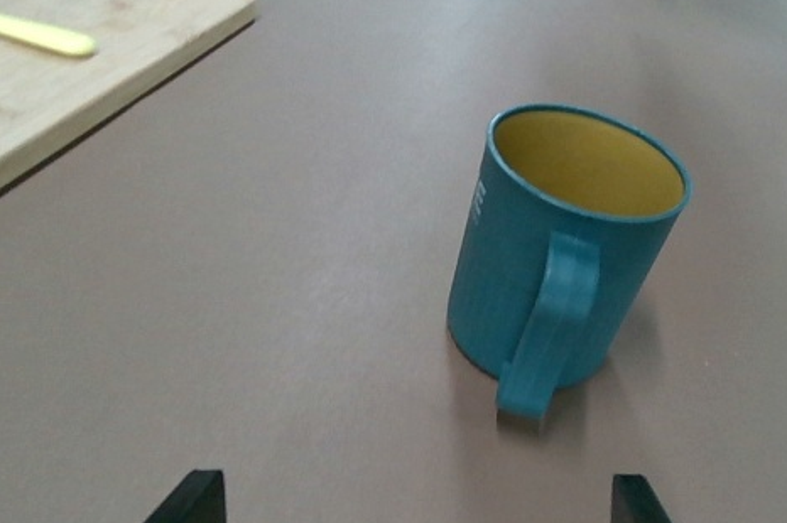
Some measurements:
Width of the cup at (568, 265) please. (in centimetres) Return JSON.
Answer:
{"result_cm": 7.2}
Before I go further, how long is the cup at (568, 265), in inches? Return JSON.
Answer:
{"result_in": 4.7}
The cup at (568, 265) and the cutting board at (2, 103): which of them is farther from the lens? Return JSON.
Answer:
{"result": "cutting board"}
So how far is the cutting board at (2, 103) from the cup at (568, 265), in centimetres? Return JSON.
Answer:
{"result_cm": 30.0}
